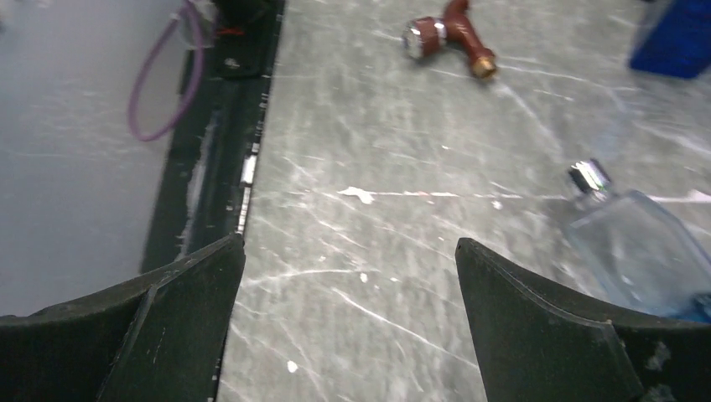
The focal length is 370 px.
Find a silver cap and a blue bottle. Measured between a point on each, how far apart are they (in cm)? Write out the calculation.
Silver cap: pixel (591, 179), depth ≈ 26.3 cm
Blue bottle: pixel (672, 41), depth ≈ 30.9 cm
Offset in the image plane ≈ 15.6 cm
Depth offset = 30.9 − 26.3 = 4.6 cm
Total distance = √(offset in the image plane² + depth offset²) = √(15.6² + 4.6²) = 16.3 cm
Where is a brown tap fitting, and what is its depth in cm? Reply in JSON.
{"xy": [430, 31], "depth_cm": 37.0}
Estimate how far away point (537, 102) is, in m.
0.357
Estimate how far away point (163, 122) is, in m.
0.454
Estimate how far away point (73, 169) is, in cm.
46.7
